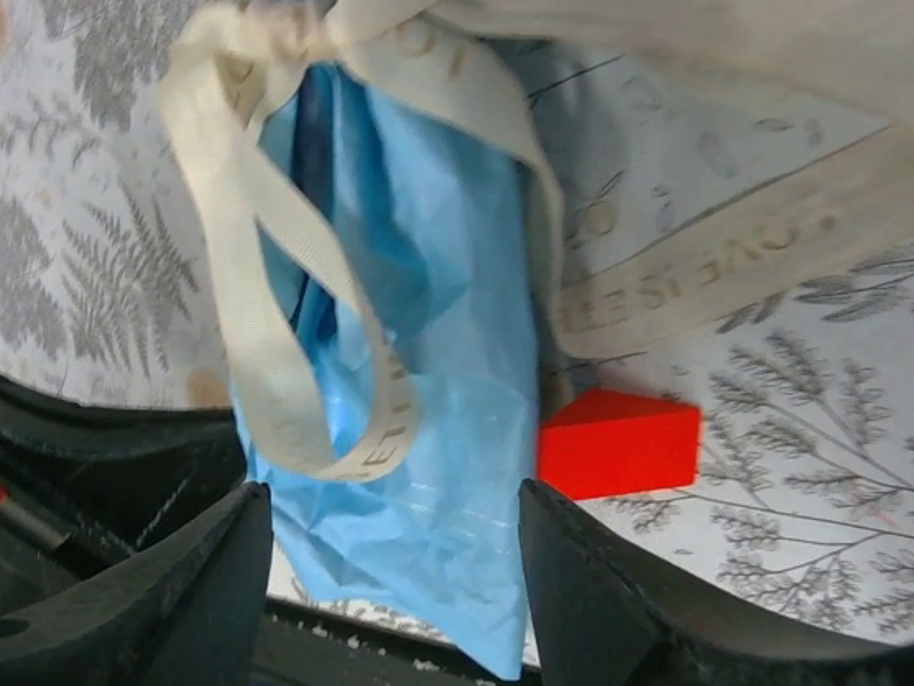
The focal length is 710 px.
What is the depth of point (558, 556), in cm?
10.5
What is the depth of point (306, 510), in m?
0.273
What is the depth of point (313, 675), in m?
0.397
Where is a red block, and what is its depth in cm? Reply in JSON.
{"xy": [620, 440], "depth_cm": 20.2}
